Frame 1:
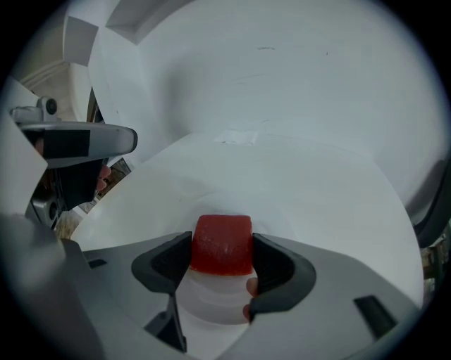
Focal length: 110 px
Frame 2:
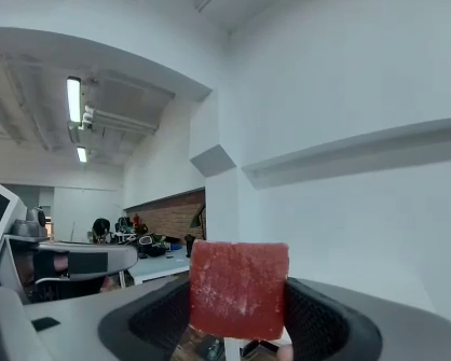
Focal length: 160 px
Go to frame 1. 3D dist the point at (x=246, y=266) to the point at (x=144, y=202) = 21.1 centimetres
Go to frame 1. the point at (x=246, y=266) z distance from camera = 8.7 centimetres
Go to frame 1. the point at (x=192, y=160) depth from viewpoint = 27.2 centimetres
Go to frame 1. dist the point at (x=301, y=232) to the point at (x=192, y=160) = 27.4 centimetres
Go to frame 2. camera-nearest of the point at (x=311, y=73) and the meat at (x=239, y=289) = the meat at (x=239, y=289)
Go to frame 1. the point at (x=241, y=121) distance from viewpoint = 35.0 centimetres
